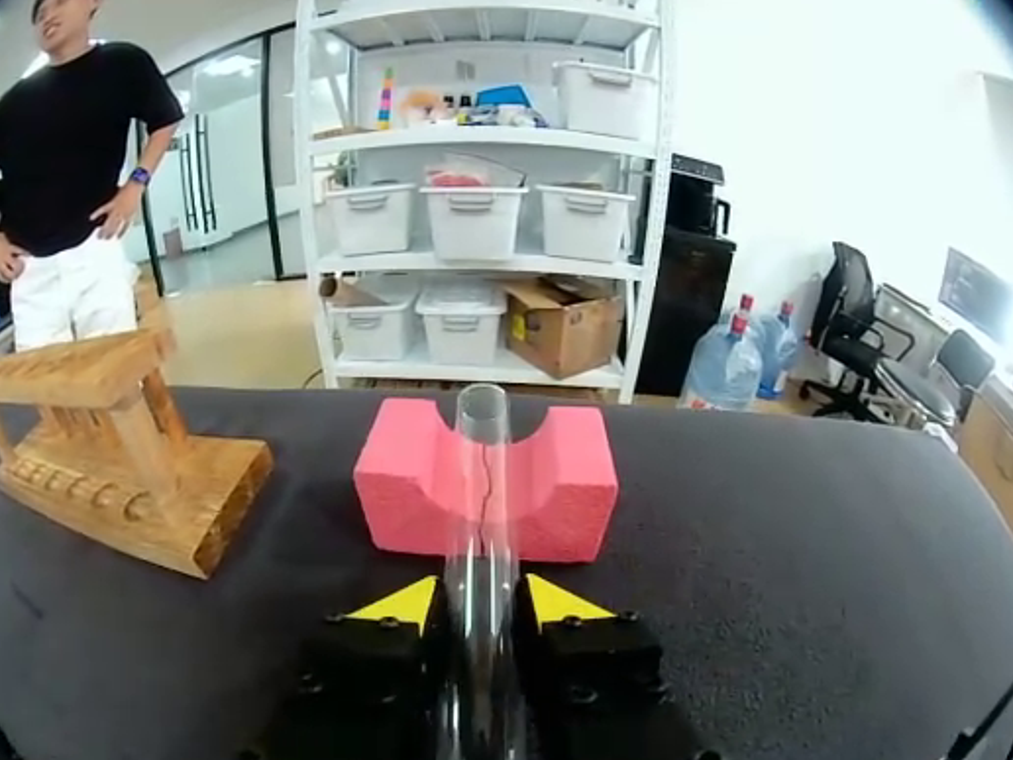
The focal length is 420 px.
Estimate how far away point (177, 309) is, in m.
2.693
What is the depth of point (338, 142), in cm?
99.8
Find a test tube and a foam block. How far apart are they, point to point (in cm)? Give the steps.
Test tube: pixel (479, 541), depth ≈ 11.3 cm
Foam block: pixel (558, 488), depth ≈ 11.9 cm
Difference across the image ≈ 2.7 cm
Depth difference = 11.9 - 11.3 = 0.6 cm
Distance = sqrt(difference across the image^2 + depth difference^2) = sqrt(2.7^2 + 0.6^2) = 2.8 cm
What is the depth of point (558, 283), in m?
1.426
